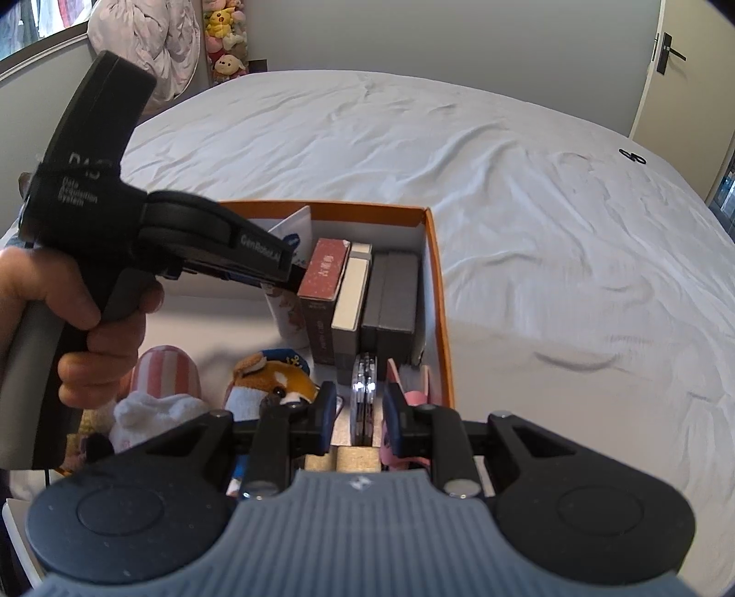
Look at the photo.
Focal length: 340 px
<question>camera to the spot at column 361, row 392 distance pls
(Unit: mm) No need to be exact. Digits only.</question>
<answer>198</answer>
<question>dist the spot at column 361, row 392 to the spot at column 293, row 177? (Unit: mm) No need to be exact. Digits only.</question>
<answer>388</answer>
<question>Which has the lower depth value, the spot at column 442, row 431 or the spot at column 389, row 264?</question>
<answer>spot at column 442, row 431</answer>
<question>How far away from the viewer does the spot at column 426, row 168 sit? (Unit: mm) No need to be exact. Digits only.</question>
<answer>508</answer>
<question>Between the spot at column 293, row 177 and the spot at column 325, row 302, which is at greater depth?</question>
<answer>spot at column 293, row 177</answer>
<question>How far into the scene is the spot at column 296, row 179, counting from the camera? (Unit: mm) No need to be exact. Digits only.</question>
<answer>476</answer>
